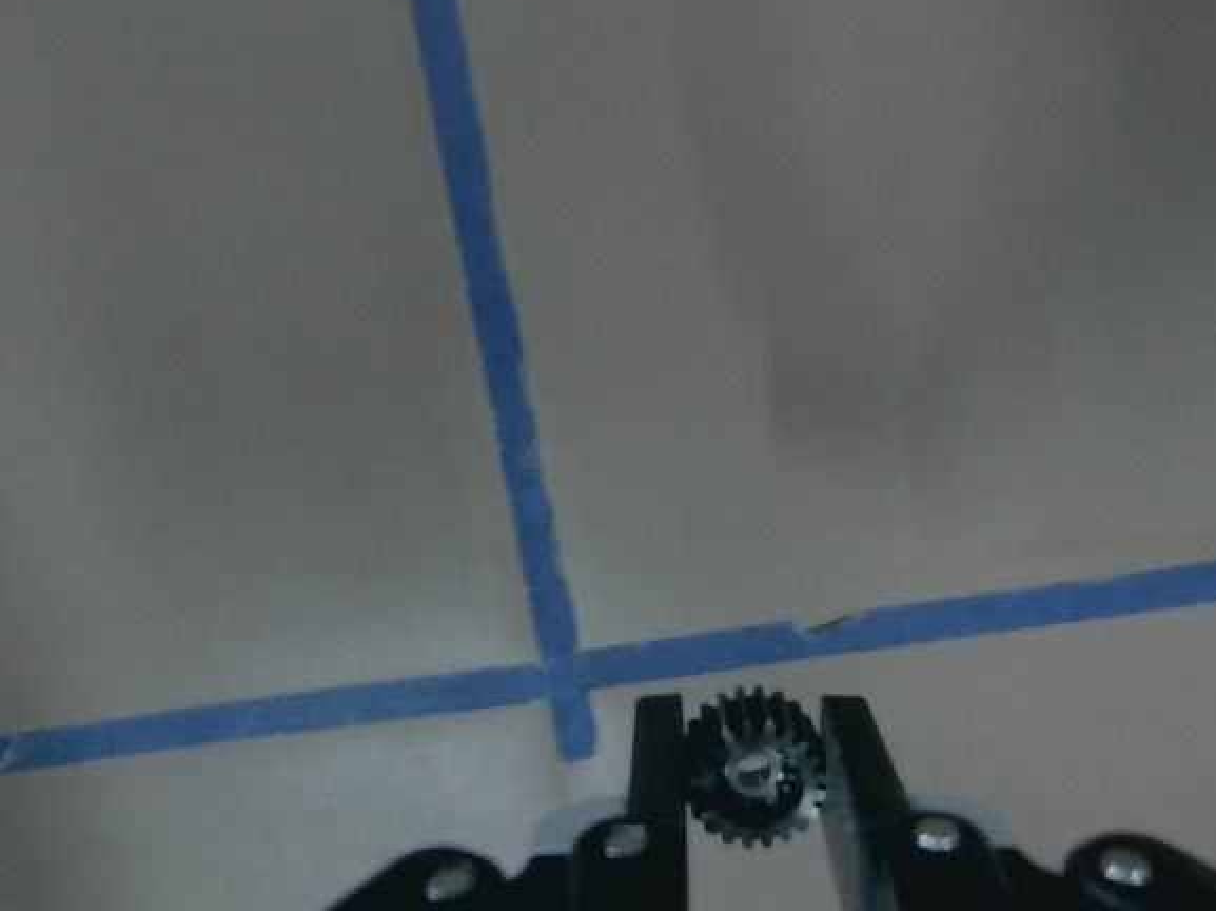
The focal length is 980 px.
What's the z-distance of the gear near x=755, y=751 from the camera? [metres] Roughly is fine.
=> 0.14 m
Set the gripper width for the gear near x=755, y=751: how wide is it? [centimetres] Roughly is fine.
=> 2 cm
